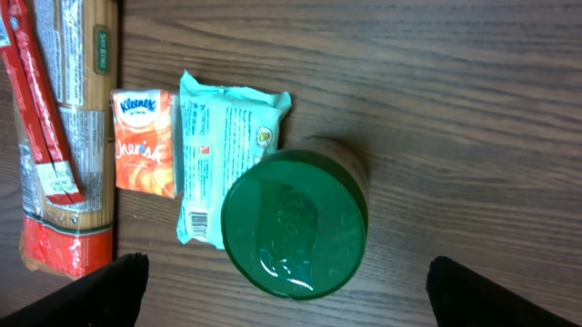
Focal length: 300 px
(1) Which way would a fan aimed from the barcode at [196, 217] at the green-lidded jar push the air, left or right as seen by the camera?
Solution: right
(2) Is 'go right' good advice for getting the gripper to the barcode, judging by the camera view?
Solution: no
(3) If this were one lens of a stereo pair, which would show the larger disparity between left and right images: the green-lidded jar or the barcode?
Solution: the green-lidded jar
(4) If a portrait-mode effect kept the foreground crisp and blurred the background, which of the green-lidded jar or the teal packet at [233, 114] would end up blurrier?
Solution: the teal packet
